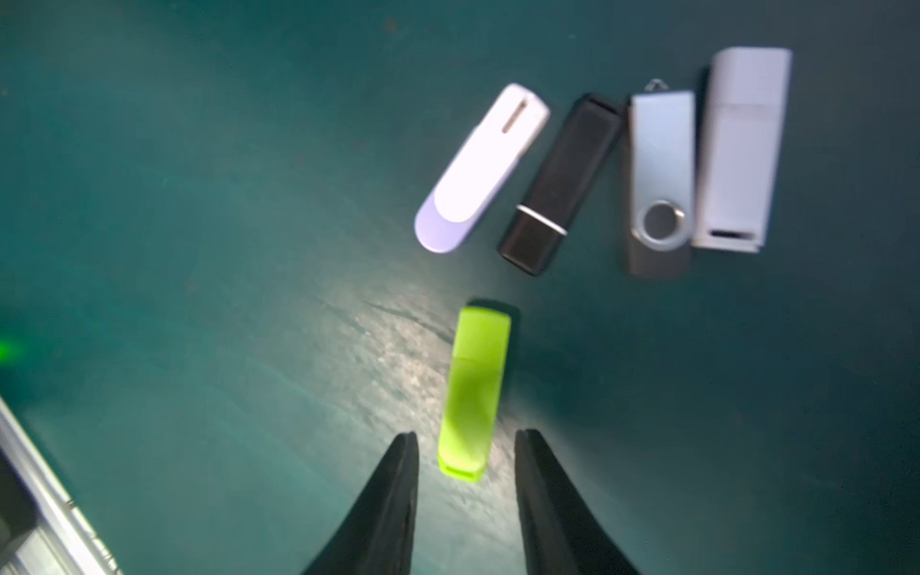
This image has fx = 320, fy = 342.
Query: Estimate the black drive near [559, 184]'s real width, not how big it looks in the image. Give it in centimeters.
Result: ~1.8 centimeters
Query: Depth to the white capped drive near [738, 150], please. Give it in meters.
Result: ~0.100 meters
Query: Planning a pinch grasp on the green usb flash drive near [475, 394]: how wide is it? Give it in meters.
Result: ~0.019 meters
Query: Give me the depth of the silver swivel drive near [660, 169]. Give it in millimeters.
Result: ~102 millimeters
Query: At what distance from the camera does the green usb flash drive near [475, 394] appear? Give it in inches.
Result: ~4.5 inches
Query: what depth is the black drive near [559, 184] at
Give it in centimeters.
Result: ~10.9 centimeters
